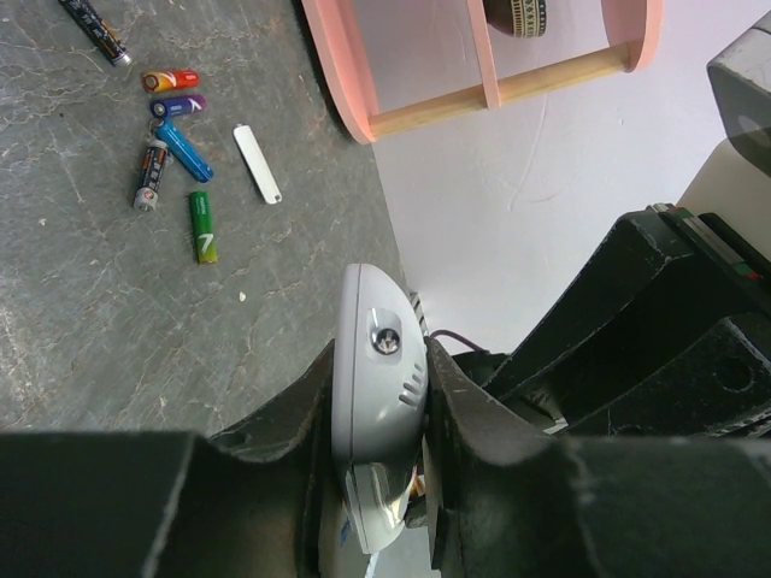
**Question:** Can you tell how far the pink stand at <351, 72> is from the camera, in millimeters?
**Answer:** Around 582 mm.

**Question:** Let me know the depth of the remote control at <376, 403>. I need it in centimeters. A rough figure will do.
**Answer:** Around 9 cm.

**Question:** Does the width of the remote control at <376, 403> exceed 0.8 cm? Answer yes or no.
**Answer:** Yes.

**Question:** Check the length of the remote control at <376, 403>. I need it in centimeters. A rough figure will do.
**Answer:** Around 7 cm.

